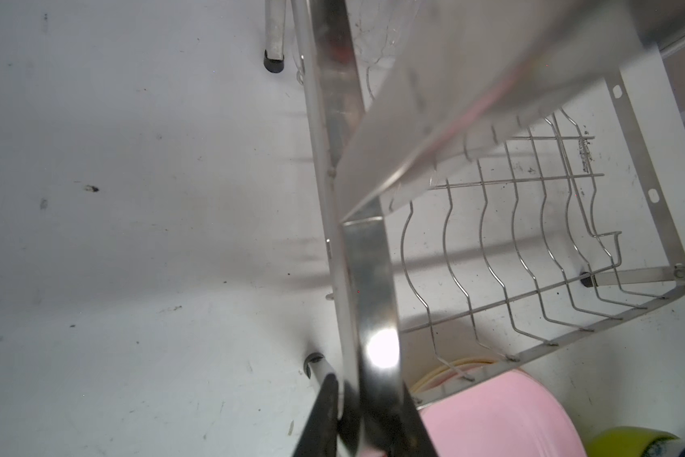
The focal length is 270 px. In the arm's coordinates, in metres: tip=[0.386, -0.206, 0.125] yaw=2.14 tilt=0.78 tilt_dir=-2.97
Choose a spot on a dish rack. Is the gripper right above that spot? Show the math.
Dish rack: at (518, 254)
Where the gripper would land: (359, 385)
Error right in the picture ≈ 0.203 m
Error up in the picture ≈ 0.066 m
Picture right, in the arm's axes = (cos(yaw), sin(yaw)) = (cos(2.14), sin(2.14)) = (-0.539, 0.842)
Picture up, in the arm's axes = (-sin(yaw), cos(yaw)) = (-0.842, -0.539)
Move = error right · picture right + error up · picture up = 0.203 · (-0.539, 0.842) + 0.066 · (-0.842, -0.539) = (-0.165, 0.135) m
New position = tip + move = (0.386, -0.206) + (-0.165, 0.135) = (0.221, -0.071) m
Length of the move = √((-0.165)² + 0.135²) = 0.213 m
Lined up (within 0.02 m)? 0.213 ≥ 0.02, so no
